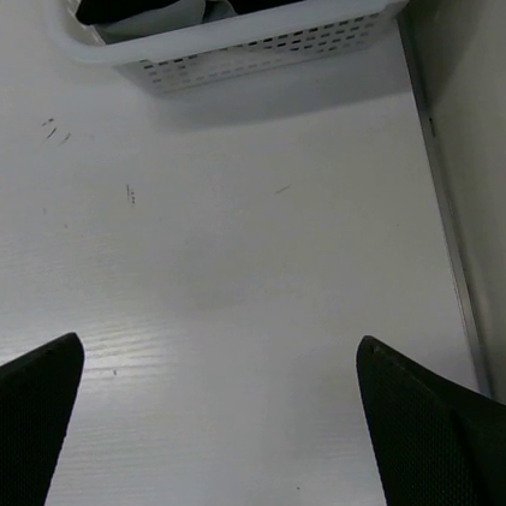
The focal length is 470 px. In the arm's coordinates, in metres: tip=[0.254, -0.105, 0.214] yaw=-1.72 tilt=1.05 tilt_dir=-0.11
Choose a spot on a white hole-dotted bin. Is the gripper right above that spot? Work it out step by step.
White hole-dotted bin: at (240, 39)
Where the gripper would land: (247, 364)
Error right in the image ~ 0.003 m
Error up in the image ~ 0.184 m
Image right, in the arm's axes = (cos(yaw), sin(yaw)) = (cos(-1.72), sin(-1.72)) = (-0.149, -0.989)
Image up, in the arm's axes = (-sin(yaw), cos(yaw)) = (0.989, -0.149)
Move = error right * image right + error up * image up = 0.003 * (-0.149, -0.989) + 0.184 * (0.989, -0.149) = (0.182, -0.030) m
Goal = tip + move = (0.254, -0.105) + (0.182, -0.030) = (0.436, -0.135) m
Distance to move = sqrt(0.182**2 + (-0.030)**2) = 0.184 m
Lined up (within 0.02 m)? 0.184 >= 0.02, so no
